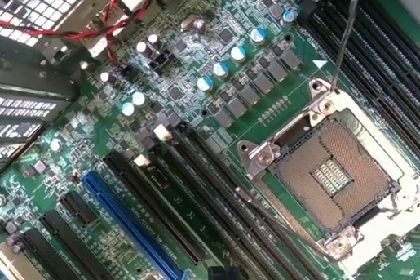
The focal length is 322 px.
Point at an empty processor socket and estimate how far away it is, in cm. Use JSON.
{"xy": [337, 176], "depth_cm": 19.5}
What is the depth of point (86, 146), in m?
0.214
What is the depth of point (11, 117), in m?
0.173
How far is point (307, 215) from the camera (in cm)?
19.9
